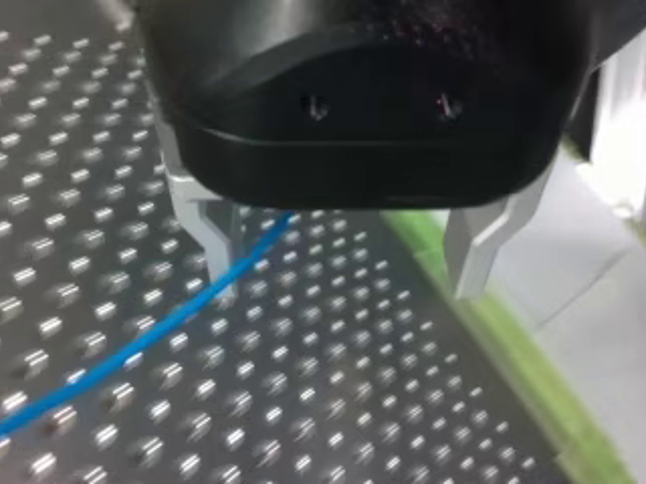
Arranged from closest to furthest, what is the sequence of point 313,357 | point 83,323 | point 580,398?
point 83,323, point 313,357, point 580,398

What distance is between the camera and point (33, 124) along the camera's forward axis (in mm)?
247

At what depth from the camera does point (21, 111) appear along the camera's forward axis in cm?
24.5

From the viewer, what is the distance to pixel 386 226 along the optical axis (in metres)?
0.356

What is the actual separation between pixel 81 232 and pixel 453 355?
19.1 centimetres

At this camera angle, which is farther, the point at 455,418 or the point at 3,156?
the point at 455,418

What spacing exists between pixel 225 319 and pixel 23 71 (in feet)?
0.459

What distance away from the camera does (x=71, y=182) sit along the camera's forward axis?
23.8cm

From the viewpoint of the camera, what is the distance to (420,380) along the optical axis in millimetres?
288

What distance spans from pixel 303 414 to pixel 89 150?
5.51 inches

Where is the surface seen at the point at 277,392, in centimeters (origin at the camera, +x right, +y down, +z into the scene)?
(-1.7, 5.8, 23.3)

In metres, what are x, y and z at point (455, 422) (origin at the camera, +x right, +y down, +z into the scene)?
(0.061, 0.083, 0.284)

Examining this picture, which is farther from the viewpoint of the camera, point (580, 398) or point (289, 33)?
point (580, 398)

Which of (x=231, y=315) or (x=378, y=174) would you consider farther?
(x=231, y=315)

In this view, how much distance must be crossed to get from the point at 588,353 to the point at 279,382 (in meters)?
0.288

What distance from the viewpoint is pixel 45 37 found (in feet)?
0.927

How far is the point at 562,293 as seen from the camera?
18.75 inches

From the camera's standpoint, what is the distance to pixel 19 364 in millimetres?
181

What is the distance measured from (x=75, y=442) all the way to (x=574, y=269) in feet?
1.456

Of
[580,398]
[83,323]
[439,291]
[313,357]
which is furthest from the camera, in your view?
[580,398]

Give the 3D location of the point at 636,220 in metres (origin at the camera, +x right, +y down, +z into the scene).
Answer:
(0.363, -0.024, 0.729)

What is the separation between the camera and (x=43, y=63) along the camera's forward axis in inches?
10.65

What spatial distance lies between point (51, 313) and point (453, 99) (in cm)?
16.4
